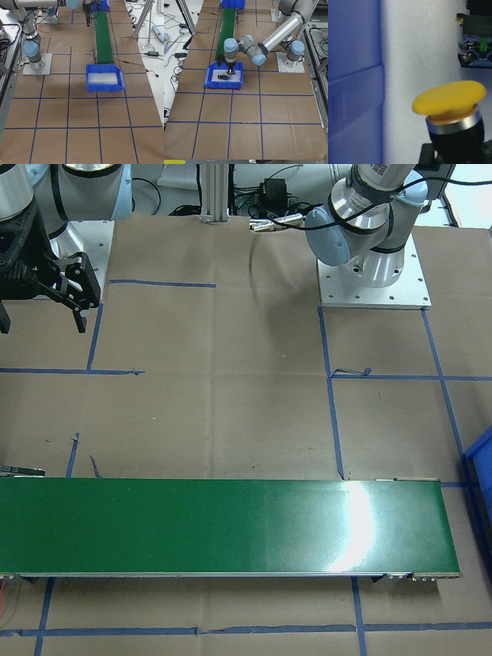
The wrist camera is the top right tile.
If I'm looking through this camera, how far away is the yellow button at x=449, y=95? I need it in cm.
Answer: 14.0
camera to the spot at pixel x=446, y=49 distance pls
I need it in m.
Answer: 0.225
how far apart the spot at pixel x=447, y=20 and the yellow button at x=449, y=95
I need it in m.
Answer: 0.101
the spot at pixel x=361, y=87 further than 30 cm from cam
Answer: No
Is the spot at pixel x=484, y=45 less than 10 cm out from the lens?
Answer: No
